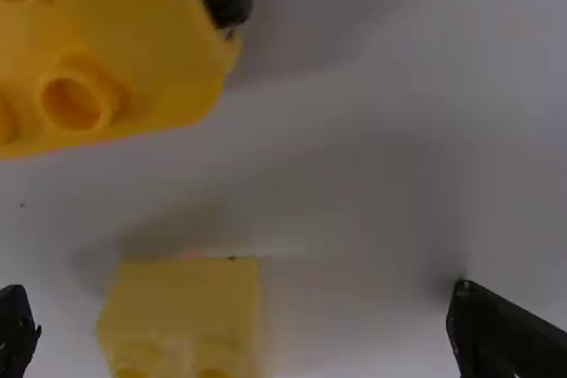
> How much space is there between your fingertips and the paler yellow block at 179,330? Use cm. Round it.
2 centimeters
